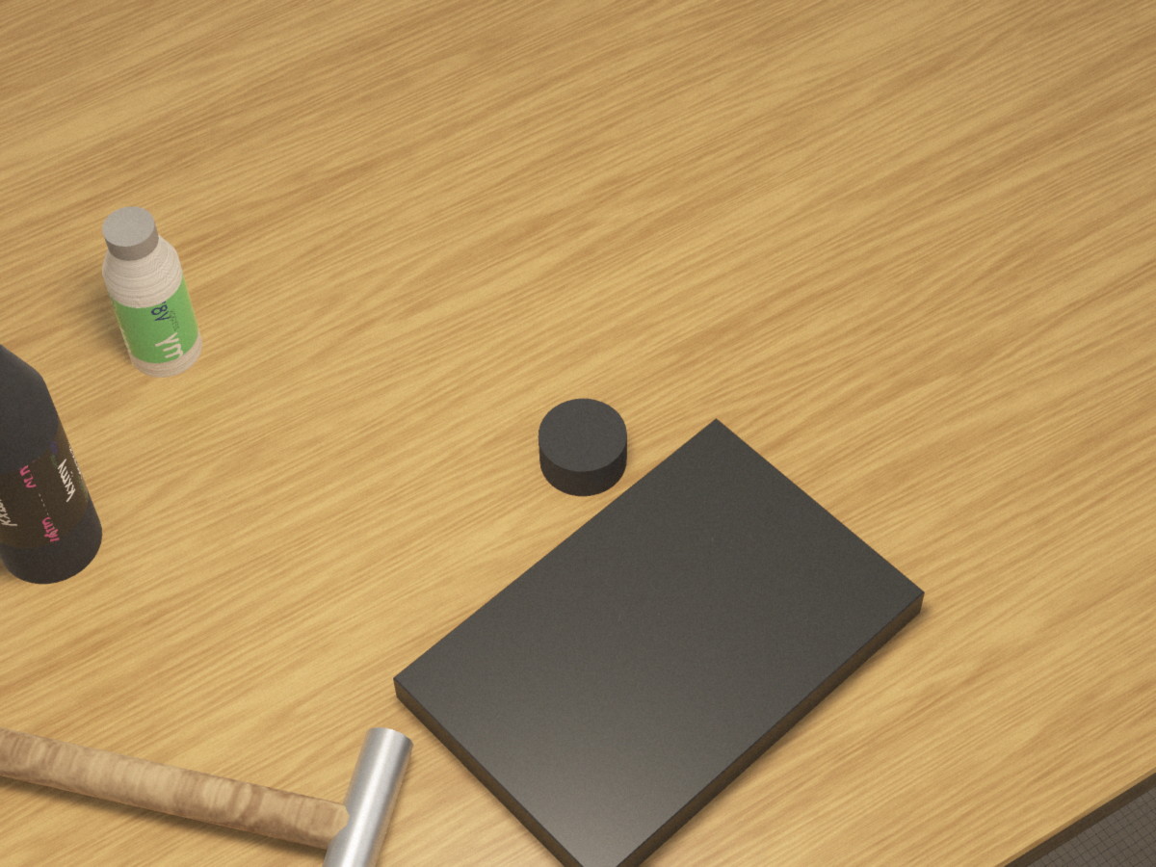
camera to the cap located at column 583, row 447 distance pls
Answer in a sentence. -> In this image, the depth of the cap located at column 583, row 447 is roughly 1.20 m.
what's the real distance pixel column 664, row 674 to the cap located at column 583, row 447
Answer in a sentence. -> Measured in 3D, the distance from pixel column 664, row 674 to the cap located at column 583, row 447 is 0.15 m.
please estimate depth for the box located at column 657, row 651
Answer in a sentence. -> The camera sees the box located at column 657, row 651 at a depth of 1.13 m.
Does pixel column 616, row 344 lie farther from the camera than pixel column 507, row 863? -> Yes.
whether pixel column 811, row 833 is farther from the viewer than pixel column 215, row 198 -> No.
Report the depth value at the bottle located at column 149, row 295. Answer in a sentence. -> The depth of the bottle located at column 149, row 295 is 1.21 m.
